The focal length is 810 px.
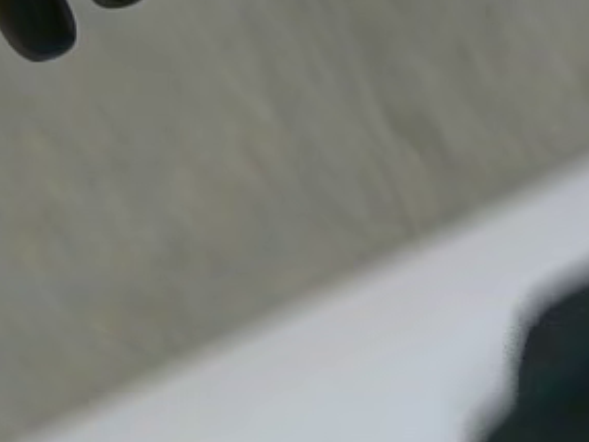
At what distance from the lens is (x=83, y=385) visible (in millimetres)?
711

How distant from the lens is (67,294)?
0.692m

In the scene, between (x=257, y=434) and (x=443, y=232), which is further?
(x=443, y=232)

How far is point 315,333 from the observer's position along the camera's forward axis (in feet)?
2.182

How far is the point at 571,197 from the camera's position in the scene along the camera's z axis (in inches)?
27.47

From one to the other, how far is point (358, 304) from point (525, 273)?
0.148 meters

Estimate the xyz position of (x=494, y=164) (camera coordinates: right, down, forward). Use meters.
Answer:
(0.188, -0.053, 0.748)

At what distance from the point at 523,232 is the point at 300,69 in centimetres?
23.3

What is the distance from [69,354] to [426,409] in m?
0.344

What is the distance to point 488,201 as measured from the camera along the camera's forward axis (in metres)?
0.755

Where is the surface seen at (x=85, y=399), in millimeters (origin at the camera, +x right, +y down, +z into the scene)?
(-180, 155, 715)

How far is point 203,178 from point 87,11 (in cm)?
16.0

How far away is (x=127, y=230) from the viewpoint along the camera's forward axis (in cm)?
69.0

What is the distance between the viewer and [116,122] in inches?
26.36

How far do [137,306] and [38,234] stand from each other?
0.101 meters

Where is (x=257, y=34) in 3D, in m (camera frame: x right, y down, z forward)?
(-0.030, -0.154, 0.677)

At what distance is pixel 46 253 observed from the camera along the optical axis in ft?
2.233

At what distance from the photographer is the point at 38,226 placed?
0.674 m

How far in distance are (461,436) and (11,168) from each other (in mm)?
415
